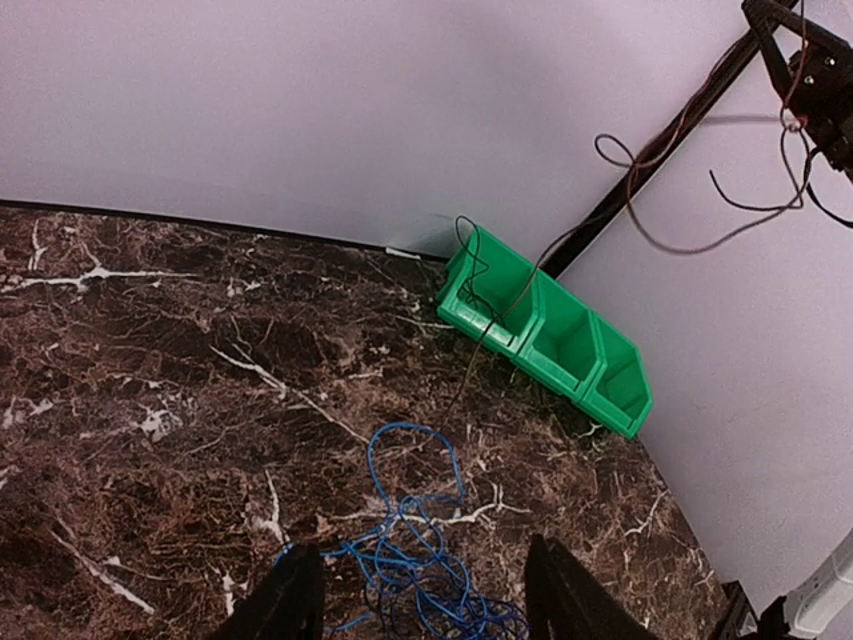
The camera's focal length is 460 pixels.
Input: How far should you strafe to line up with the marble (millimeters)?
Output: For the marble: 181 mm to the left.
Input: tcp to the marble along the approach axis, how far
Measure in millimeters.
Output: Around 240 mm to go.
